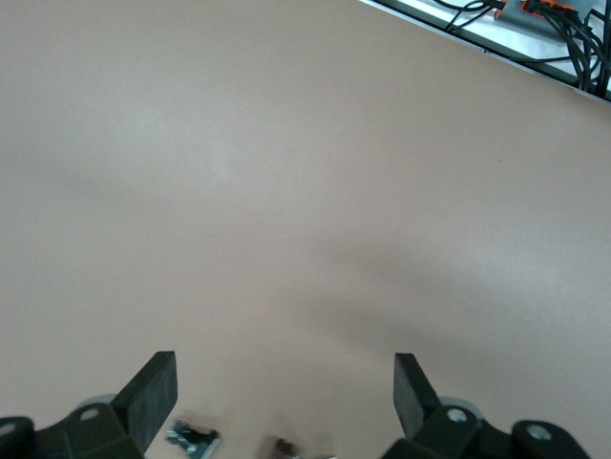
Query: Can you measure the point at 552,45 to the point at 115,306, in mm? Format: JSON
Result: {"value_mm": 666}
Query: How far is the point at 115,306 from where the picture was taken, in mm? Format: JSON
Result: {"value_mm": 501}
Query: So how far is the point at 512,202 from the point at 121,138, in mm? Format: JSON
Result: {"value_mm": 520}
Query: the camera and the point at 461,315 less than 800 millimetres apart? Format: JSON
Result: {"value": true}
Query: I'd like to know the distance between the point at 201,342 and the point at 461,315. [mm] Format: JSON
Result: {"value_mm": 353}
